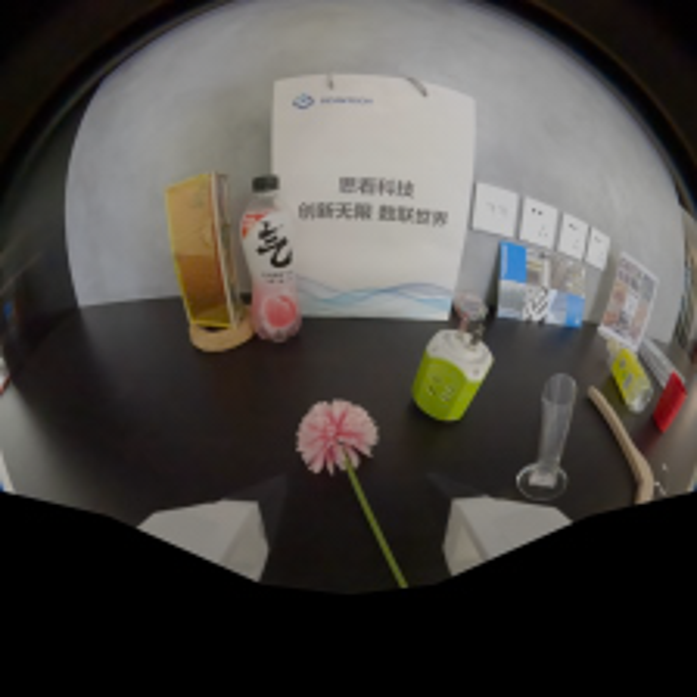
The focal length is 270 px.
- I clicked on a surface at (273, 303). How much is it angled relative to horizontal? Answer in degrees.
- 88 degrees.
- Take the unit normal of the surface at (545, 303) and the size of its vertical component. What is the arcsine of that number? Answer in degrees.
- 18 degrees.
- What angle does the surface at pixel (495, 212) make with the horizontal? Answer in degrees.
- 88 degrees.
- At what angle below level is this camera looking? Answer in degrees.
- 35 degrees.
